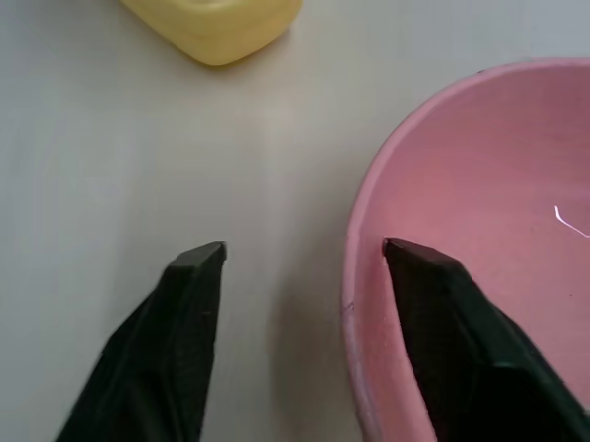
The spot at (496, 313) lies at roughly 65 mm from the camera.
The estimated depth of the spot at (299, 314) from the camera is 115 mm.
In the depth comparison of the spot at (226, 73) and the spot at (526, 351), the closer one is the spot at (526, 351).
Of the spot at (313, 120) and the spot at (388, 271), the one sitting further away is the spot at (313, 120).
